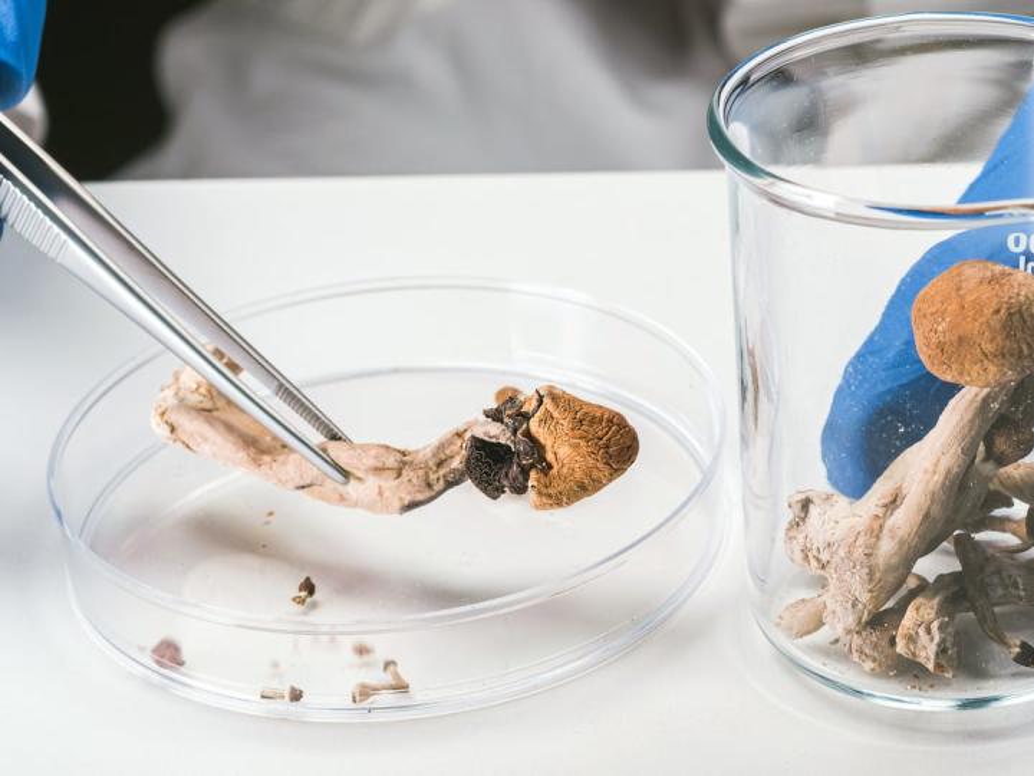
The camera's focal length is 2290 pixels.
Operator: what is distance of the beaker rim at x=975, y=210 to the camera
Robot: Its depth is about 10.2 in.
Operator: which is deeper the glass beaker at x=939, y=341 or the plastic petri dish at x=417, y=566
Robot: The plastic petri dish lies farther out.
Operator: Is the mushroom fragment at x=428, y=470 or is the brown mushroom cap at x=984, y=324 the farther one from the camera?
Robot: The mushroom fragment.
Operator: What's the biggest dimension of the plastic petri dish at x=417, y=566?
Robot: Roughly 3.7 in.
Operator: Guess the length of the petri dish rim at x=437, y=614.
Robot: 3.7 in end to end.
